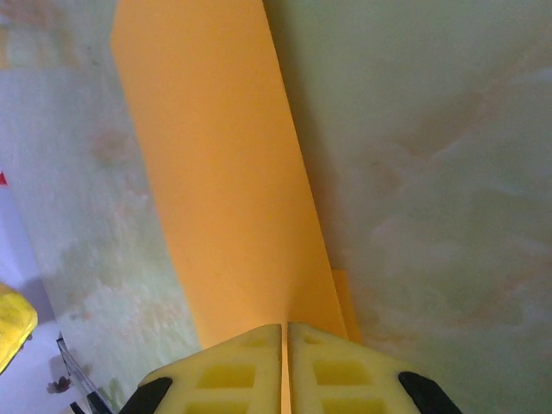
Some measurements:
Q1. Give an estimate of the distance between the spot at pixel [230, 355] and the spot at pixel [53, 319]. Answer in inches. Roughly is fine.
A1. ~29 in

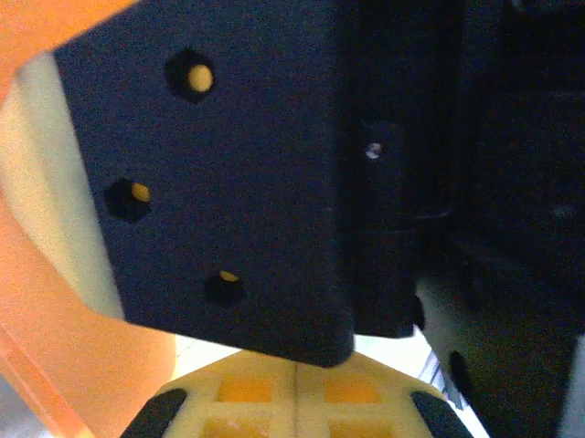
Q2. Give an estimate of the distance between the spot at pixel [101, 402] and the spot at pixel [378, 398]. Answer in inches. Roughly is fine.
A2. ~3 in

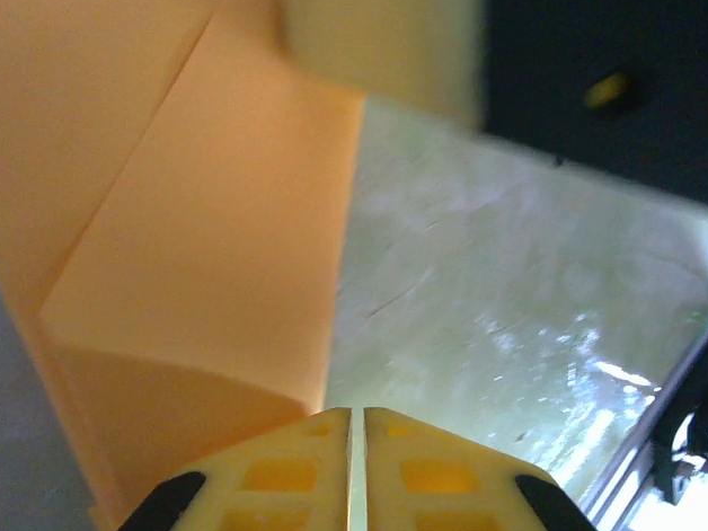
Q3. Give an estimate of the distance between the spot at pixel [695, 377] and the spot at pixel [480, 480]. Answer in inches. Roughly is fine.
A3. ~11 in

